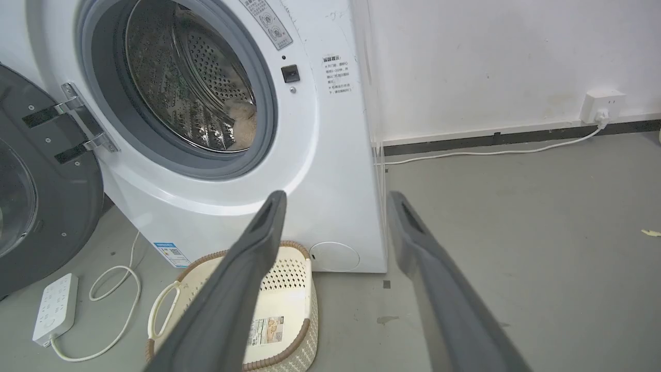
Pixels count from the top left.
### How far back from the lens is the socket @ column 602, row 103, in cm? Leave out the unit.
71.7

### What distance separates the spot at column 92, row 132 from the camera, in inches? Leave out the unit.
18.3

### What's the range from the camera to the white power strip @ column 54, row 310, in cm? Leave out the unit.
68.5

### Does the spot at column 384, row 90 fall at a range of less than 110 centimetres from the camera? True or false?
True.

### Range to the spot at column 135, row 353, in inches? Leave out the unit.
22.6

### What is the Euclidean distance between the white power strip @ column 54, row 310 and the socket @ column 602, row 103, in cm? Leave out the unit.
173.0

